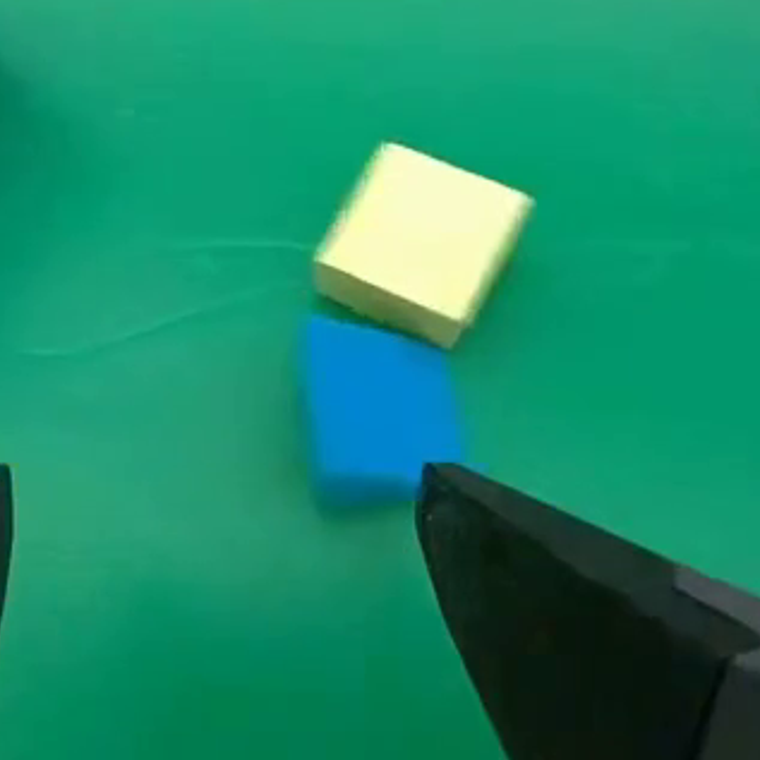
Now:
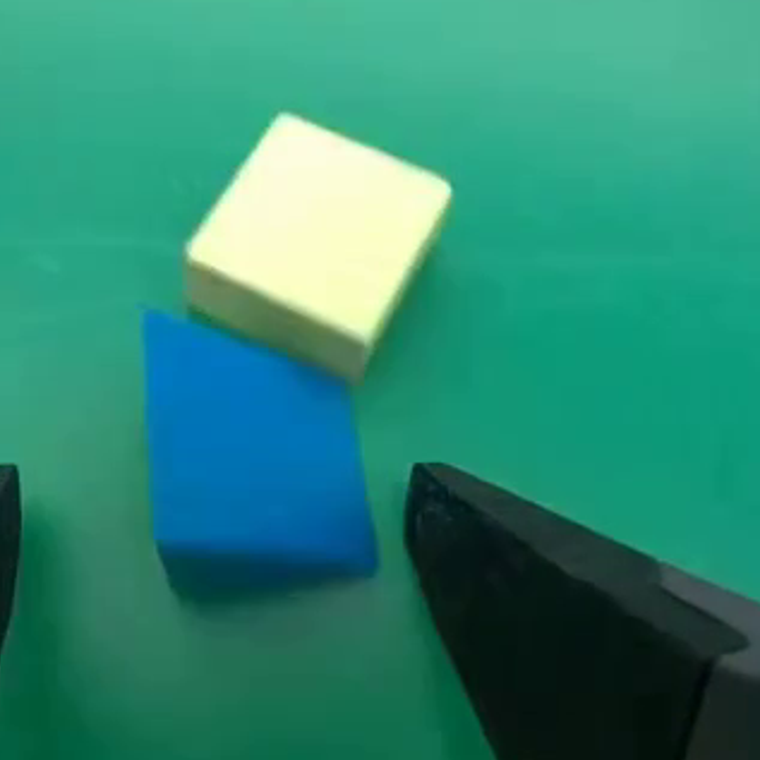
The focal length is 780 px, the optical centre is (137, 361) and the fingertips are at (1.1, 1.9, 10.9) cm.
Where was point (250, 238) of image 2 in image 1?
[368, 247]
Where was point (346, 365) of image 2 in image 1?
[445, 337]
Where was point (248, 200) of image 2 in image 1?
[364, 216]
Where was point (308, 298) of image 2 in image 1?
[412, 292]
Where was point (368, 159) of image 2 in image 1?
[458, 179]
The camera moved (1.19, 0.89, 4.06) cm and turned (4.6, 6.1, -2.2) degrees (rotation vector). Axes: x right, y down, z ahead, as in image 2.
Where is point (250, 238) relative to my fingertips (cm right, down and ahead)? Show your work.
Same point in image 1: (368, 247)
Lens distortion: small
With the camera's turn undone = (368, 247) rotated by (-4.6, -6.1, 2.2) degrees = (281, 320)
Shift in y = 320 - 238 = 82 px
Pixels from centre = 320 - 361 = -41 px
Depth = (focal length × move down - pixels from centre × move ahead) / shift = (780 × 0.89 - (-41) × 4.06) / 82 = (694.2 - (-166.46)) / 82 = 860.66 / 82 = 10.5 cm
Right of the camera = (x - centre x) × depth / focal length = (250 - 137) × 10.5 / 780 = 1.5 cm
Down from the camera = (y - centre y) × depth / focal length = (238 - 361) × 10.5 / 780 = -1.7 cm
Offset = (right, down, depth) - fingertips = (1.5, -1.7, 10.5) - (1.1, 1.9, 10.9) = (0.4, -3.6, -0.4) cm
Between the fingers? no
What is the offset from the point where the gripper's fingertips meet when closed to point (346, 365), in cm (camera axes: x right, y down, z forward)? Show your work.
Same point in image 1: (445, 337)
Lens distortion: small
With the camera's turn undone = (445, 337) rotated by (-4.6, -6.1, 2.2) degrees = (352, 409)
Shift in y = 409 - 365 = 44 px
Pixels from centre = 409 - 361 = 48 px
Depth = (focal length × move down - pixels from centre × move ahead) / shift = (780 × 0.89 - 48 × 4.06) / 44 = (694.2 - 194.88) / 44 = 499.32 / 44 = 11.3 cm
Right of the camera = (x - centre x) × depth / focal length = (346 - 137) × 11.3 / 780 = 3.0 cm
Down from the camera = (y - centre y) × depth / focal length = (365 - 361) × 11.3 / 780 = 0.1 cm
Offset = (right, down, depth) - fingertips = (3.0, 0.1, 11.3) - (1.1, 1.9, 10.9) = (1.9, -1.8, 0.4) cm
Between the fingers? maybe
